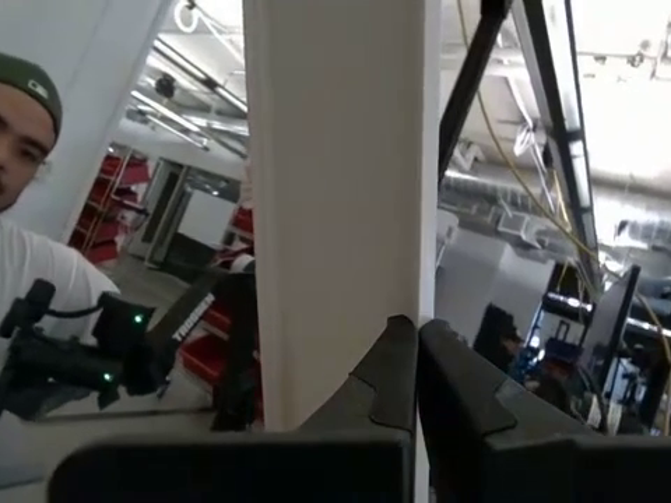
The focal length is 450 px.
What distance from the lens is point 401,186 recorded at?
10.7 cm

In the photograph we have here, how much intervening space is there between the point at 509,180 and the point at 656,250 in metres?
1.564

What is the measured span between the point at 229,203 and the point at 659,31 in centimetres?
397.7

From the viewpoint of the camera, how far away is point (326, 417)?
0.061 meters

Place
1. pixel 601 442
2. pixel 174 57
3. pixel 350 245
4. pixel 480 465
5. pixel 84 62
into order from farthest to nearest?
1. pixel 174 57
2. pixel 84 62
3. pixel 350 245
4. pixel 480 465
5. pixel 601 442

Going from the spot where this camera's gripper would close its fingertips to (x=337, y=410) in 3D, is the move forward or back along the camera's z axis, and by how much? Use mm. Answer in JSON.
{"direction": "back", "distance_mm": 46}

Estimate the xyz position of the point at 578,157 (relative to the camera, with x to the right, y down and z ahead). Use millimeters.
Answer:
(1523, -593, 2733)

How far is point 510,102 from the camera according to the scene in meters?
3.249

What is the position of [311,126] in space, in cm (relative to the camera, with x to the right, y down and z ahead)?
(-0.6, -3.1, 11.5)

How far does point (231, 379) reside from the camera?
3.072ft

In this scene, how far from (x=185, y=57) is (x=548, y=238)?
12.759ft

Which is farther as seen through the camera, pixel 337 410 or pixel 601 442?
pixel 337 410

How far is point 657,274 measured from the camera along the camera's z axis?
4.146 metres

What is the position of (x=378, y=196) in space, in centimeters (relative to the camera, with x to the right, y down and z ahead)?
(1.1, -1.3, 11.0)

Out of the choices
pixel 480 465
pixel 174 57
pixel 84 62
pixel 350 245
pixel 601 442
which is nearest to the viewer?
pixel 601 442

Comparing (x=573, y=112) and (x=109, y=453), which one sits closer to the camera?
(x=109, y=453)

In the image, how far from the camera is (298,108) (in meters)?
0.116

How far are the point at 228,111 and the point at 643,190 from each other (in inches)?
161.85

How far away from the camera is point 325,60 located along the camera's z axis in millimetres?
111

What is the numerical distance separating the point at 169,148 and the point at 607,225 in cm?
450.3

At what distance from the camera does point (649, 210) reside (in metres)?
3.627

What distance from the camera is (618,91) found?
8.417 ft

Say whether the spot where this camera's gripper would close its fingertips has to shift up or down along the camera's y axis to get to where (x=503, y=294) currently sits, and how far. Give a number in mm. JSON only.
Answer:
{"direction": "down", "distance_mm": 398}

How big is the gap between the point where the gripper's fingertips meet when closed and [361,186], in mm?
38

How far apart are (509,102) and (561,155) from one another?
2.438 feet

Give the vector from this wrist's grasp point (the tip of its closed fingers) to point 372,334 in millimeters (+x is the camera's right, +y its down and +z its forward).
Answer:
(-10, 2, 9)

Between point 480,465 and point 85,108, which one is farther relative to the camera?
point 85,108
